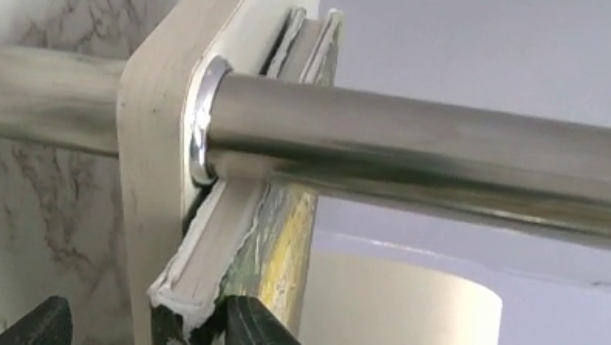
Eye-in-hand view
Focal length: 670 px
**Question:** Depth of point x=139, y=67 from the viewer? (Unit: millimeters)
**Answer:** About 141 millimeters

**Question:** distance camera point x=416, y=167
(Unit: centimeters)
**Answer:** About 15 centimeters

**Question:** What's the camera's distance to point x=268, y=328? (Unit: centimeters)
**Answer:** About 12 centimeters

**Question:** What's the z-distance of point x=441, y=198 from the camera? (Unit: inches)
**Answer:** About 6 inches

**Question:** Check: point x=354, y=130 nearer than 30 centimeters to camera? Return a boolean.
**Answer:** True

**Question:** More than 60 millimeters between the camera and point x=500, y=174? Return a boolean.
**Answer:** True

